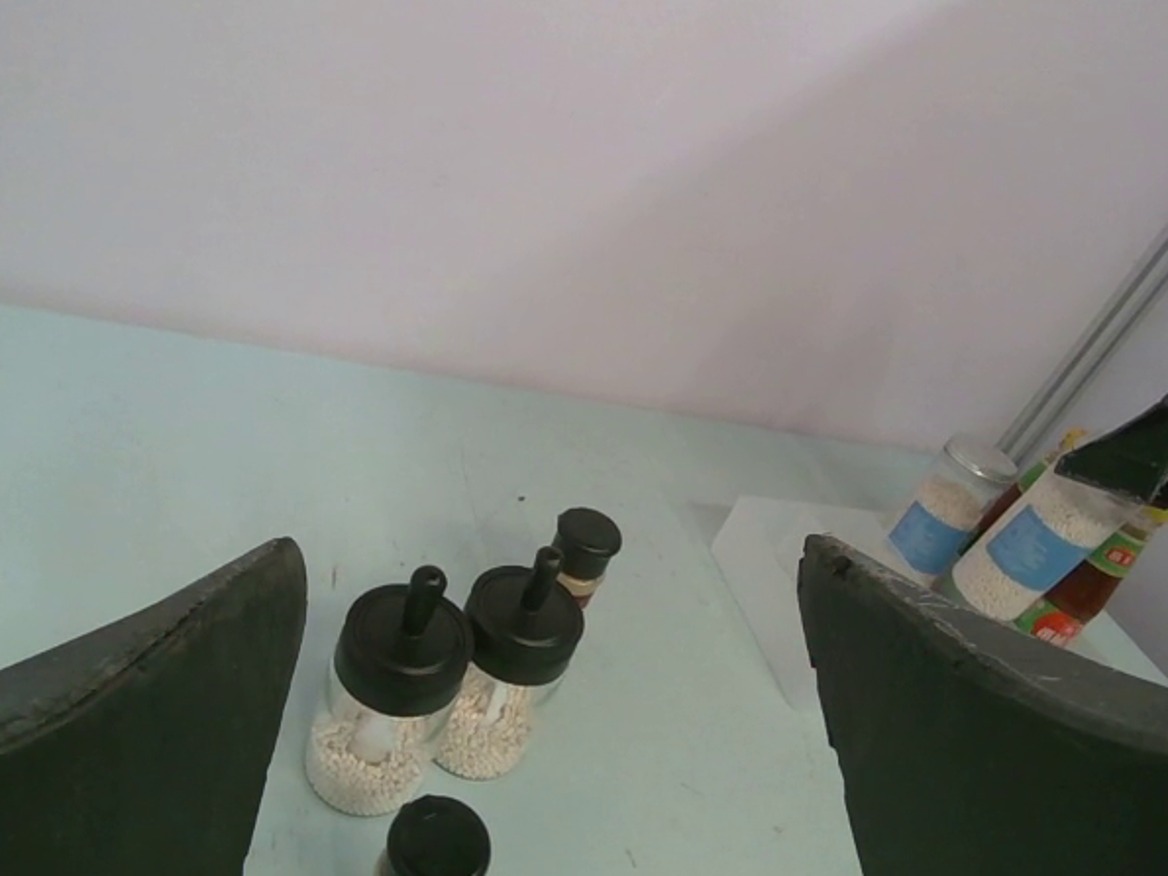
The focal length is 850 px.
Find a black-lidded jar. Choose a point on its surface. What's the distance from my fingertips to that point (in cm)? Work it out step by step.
Where the fingertips would meet: pixel (550, 556), depth ≈ 14.9 cm
Black-lidded jar: pixel (407, 639), depth ≈ 38.5 cm
Ahead = object depth - fingertip depth = 38.5 - 14.9 = 23.6 cm
Right of the fingertips ≈ -6.8 cm
Down from the fingertips ≈ 6.6 cm
Total distance = √(ahead² + right² + down²) = √(23.6² + (-6.8)² + 6.6²) = 25.4 cm
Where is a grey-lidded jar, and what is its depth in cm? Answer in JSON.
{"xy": [523, 613], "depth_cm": 42.2}
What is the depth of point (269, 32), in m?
0.59
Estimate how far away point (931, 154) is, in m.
0.77
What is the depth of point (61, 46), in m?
0.57
